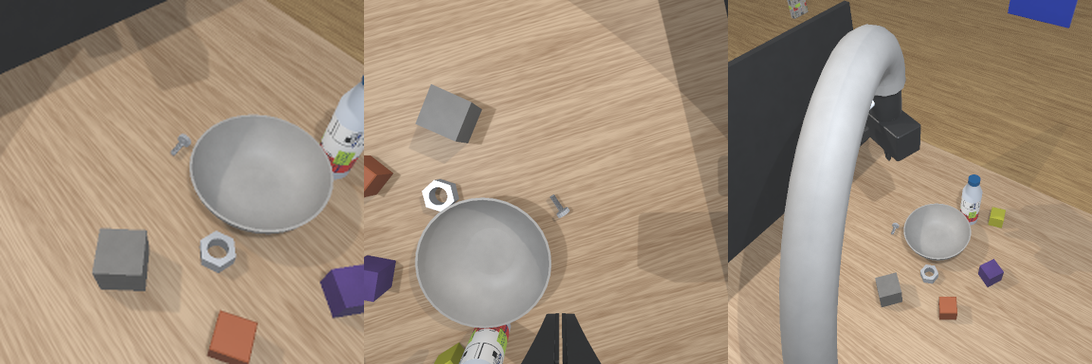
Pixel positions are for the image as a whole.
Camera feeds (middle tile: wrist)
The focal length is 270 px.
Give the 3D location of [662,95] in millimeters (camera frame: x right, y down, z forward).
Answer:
(164, -122, 370)

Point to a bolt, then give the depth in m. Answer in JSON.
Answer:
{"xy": [559, 207], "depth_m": 0.376}

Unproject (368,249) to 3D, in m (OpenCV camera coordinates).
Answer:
(-0.254, 0.097, 0.399)

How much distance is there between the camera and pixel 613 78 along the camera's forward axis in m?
0.369

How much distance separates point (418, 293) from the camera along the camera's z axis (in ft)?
1.326

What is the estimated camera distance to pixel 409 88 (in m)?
0.375

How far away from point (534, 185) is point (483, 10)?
245mm

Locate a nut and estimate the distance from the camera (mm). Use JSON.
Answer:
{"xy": [432, 198], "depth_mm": 379}

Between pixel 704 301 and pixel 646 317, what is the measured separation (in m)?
0.091

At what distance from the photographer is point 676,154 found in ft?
1.240

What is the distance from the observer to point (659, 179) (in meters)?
0.382

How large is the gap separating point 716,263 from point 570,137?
0.290 meters

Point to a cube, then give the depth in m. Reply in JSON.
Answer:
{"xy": [448, 114], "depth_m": 0.328}

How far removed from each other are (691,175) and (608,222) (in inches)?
5.47

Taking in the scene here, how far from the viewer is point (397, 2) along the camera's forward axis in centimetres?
36.5

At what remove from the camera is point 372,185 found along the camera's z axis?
1.180ft

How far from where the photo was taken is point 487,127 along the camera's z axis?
0.379 m

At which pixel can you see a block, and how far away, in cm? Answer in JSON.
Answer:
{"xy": [368, 278], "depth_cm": 36.0}

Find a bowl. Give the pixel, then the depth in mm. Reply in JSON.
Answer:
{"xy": [483, 262], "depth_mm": 394}
